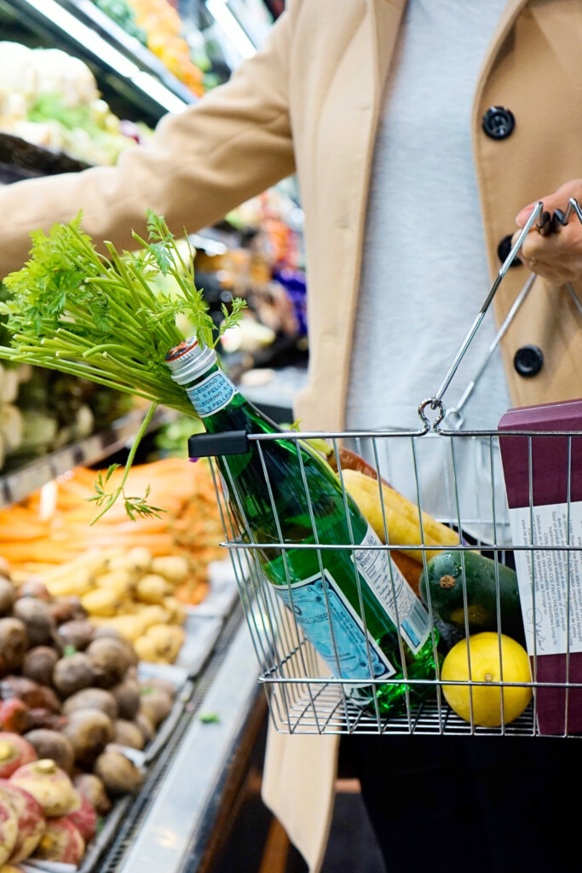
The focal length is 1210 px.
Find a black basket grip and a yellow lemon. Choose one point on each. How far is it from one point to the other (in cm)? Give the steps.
Black basket grip: pixel (217, 444), depth ≈ 77.0 cm
Yellow lemon: pixel (486, 674), depth ≈ 81.9 cm
Offset in the image plane ≈ 23.8 cm
Depth offset = 81.9 - 77.0 = 4.9 cm
Distance = √(offset in the image plane² + depth offset²) = √(23.8² + 4.9²) = 24.3 cm
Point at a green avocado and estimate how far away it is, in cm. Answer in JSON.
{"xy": [475, 594], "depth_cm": 84.1}
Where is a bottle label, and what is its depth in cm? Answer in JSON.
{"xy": [394, 592], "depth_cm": 81.7}
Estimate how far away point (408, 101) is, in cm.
116.3
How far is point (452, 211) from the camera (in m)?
1.181
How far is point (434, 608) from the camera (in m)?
0.846
